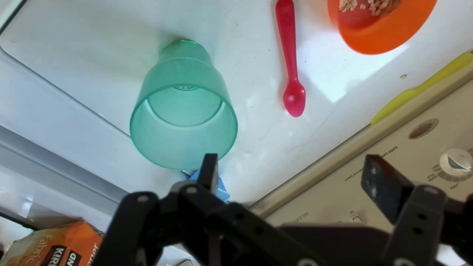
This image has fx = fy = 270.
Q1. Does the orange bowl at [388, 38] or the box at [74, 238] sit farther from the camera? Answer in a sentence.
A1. Ranking the orange bowl at [388, 38] and the box at [74, 238] by depth, the farther comes out as the box.

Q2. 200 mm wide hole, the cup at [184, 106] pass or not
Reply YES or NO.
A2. YES

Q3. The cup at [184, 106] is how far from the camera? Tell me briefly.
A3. The cup at [184, 106] sits 296 mm from the camera.

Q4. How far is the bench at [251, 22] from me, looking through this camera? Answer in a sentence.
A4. The bench at [251, 22] has a depth from the camera of 317 mm.

